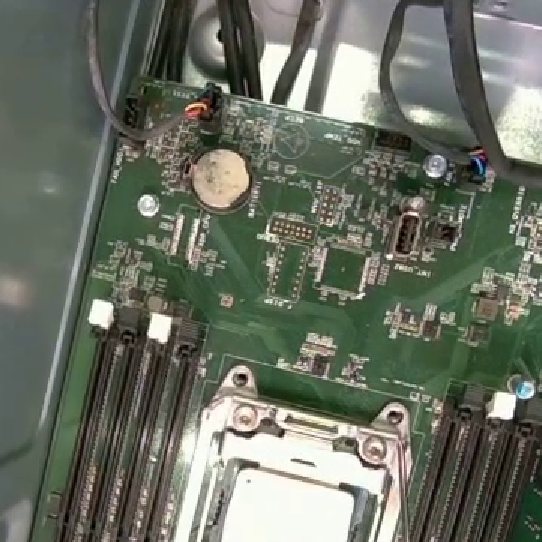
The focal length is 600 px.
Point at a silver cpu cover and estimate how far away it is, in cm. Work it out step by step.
Pixel: (286, 482)
Opposite edges: (185, 493), (394, 541)
Size in the image = √((394 − 185)² + (541 − 493)²) = 214 px
Actual size ≈ 7.7 cm
Depth = focal length × actual size ÷ size in the image = 600 × 7.7 ÷ 214 = 21.6 cm
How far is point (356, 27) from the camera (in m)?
0.217
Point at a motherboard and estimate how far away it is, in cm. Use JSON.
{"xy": [422, 373], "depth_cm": 20.9}
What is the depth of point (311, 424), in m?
0.206
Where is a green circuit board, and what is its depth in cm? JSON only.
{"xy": [346, 328], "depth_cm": 20.9}
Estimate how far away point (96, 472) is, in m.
0.216
